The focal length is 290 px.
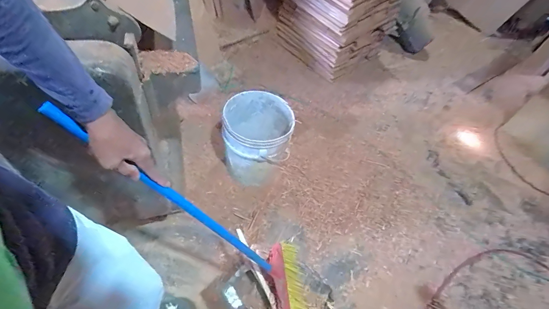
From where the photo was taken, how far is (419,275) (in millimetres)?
1366

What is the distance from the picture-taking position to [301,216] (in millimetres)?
1482

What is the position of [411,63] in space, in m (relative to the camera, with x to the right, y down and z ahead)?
(1.105, -0.733, 2.369)

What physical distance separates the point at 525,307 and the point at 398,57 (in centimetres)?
179.5

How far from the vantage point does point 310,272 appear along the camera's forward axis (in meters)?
1.012

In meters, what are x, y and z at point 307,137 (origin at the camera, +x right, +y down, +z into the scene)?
(0.202, -0.101, 1.781)

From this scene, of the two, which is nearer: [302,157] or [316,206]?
[316,206]

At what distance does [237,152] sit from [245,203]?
29.4 centimetres

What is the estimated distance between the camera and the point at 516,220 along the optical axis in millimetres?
1623

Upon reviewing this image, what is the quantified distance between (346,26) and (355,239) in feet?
4.173

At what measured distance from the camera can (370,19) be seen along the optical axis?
185.4 centimetres

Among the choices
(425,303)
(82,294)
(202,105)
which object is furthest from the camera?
(202,105)

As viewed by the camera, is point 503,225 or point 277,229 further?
point 503,225

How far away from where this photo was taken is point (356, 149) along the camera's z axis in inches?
71.50

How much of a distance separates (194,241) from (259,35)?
1.900 m

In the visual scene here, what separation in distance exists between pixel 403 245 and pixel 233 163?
0.936 m

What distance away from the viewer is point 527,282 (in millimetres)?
1411

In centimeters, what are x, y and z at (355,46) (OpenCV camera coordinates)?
(54.7, -72.5, 198.2)

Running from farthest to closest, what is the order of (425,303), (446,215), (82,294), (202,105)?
(202,105) → (446,215) → (425,303) → (82,294)

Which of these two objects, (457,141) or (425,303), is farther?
(457,141)

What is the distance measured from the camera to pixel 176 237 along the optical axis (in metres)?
1.338

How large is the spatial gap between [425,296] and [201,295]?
0.980 m

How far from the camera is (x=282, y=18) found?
2362mm
